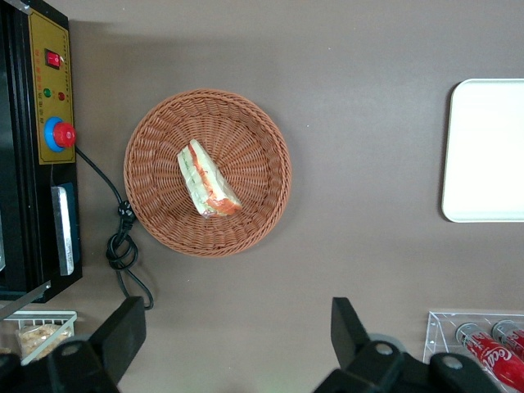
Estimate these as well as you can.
Which side of the gripper, left or right, faces toward the sandwich in the camera image?

left

In the camera image, does the sandwich fail to be on the gripper's right?

yes

